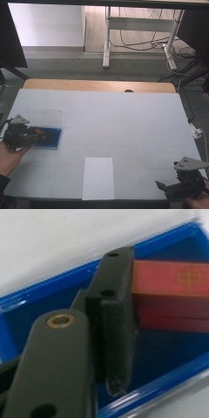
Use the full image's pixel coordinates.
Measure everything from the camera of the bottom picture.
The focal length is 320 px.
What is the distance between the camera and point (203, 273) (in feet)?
0.324

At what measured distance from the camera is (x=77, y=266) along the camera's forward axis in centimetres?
20.3

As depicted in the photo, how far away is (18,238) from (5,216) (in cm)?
2.0

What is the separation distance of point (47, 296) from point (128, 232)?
0.071 metres

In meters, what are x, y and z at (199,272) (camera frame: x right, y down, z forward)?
(0.031, -0.014, 0.099)

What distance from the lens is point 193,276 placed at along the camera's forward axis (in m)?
0.099

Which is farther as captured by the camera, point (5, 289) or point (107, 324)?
point (5, 289)

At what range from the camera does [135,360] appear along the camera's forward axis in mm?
160

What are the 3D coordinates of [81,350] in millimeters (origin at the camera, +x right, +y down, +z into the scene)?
(-5, 8, 70)

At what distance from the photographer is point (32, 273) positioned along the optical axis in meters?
0.203

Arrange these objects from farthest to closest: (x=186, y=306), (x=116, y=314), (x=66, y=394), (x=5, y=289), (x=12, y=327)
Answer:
(x=5, y=289)
(x=12, y=327)
(x=186, y=306)
(x=116, y=314)
(x=66, y=394)

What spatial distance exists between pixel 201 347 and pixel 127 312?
0.084 meters

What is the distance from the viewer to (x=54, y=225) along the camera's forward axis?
0.709ft

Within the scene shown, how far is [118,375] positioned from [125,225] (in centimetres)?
14.4

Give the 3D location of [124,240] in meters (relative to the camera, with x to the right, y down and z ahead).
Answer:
(0.013, -0.048, 0.208)

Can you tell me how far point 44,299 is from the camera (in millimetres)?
180

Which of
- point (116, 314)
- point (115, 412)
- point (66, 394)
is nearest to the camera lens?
point (66, 394)

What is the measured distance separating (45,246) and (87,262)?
30mm

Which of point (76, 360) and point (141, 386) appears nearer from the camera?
point (76, 360)

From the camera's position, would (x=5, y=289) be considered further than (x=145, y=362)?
Yes

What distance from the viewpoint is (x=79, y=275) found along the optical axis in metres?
0.181

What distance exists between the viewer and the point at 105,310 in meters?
0.082

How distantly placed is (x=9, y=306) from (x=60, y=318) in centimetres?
10.2
